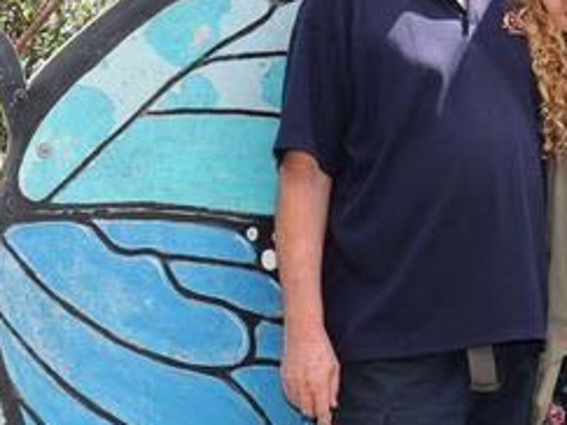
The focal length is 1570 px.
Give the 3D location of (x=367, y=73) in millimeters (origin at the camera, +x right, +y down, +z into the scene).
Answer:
(177, -292, 3308)

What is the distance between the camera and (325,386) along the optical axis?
3.27 m

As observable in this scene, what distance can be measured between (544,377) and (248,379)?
2.69 ft

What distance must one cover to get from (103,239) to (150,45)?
19.0 inches

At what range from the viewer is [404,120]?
3264 mm

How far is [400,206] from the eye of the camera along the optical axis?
3272 millimetres

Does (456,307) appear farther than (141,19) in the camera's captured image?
No

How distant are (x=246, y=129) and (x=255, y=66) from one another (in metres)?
0.16

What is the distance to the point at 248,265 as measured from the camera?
386 centimetres

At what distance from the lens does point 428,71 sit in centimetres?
329

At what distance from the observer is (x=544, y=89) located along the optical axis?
11.1ft

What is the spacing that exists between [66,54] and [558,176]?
1.23 meters

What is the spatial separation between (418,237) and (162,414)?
922 mm

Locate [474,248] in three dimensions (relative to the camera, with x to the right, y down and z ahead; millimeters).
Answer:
(396, 75, 3247)

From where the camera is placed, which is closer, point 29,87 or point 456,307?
point 456,307

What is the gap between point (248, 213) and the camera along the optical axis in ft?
12.7

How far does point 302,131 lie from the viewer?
3.31 m

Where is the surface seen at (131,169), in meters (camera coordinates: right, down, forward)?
(-0.37, -0.11, 3.86)

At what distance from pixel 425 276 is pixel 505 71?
0.50 meters

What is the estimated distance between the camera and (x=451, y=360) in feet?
10.8
